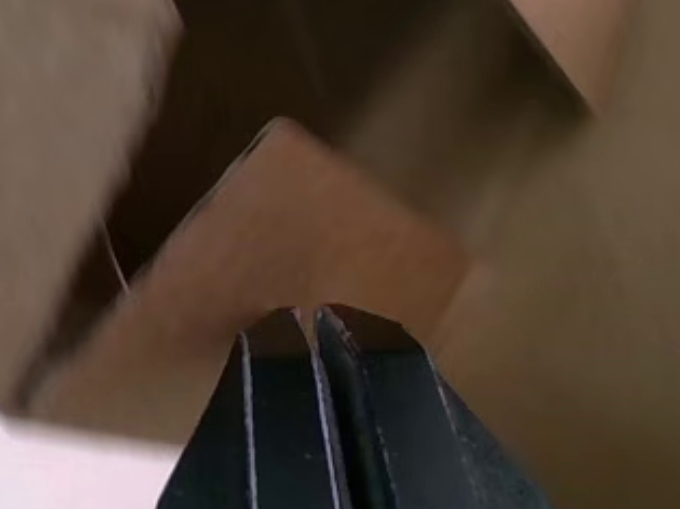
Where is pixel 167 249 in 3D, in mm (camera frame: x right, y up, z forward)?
(-19, 1, 92)

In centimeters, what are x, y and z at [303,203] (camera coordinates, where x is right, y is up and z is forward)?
(-0.4, 0.6, 9.9)

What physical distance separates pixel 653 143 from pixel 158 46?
0.215 ft

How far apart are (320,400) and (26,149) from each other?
0.042 m

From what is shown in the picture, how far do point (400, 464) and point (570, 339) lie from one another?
0.053m

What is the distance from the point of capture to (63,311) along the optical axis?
0.081 metres

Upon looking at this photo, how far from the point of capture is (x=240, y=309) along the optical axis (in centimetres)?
10.0

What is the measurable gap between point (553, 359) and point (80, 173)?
6.6 centimetres

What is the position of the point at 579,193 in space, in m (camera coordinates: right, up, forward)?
(0.031, 0.008, 0.117)

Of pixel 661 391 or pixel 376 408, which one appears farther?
pixel 661 391

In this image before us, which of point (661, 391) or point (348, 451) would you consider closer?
point (348, 451)

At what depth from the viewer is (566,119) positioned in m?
0.119

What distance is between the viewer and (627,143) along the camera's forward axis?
0.372ft

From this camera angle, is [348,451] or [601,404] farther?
[601,404]

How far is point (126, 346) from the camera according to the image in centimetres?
9.3

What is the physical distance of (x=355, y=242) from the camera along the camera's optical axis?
106mm

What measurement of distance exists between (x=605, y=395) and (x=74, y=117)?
71 millimetres

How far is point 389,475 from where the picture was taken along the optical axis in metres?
0.065

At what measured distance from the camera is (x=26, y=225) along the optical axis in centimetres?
8.5

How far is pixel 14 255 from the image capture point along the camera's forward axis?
0.085 meters
